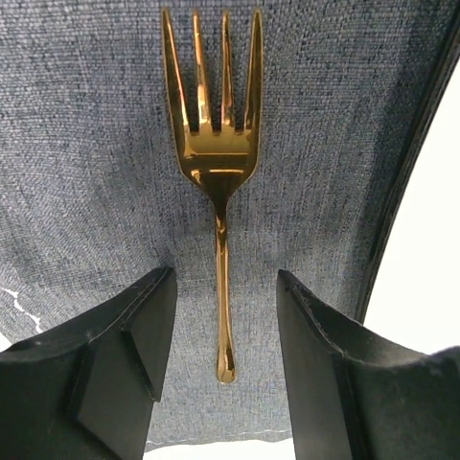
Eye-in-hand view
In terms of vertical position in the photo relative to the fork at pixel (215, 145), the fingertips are further down.
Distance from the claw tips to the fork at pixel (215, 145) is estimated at 0.061 meters.
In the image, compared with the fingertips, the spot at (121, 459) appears lower.
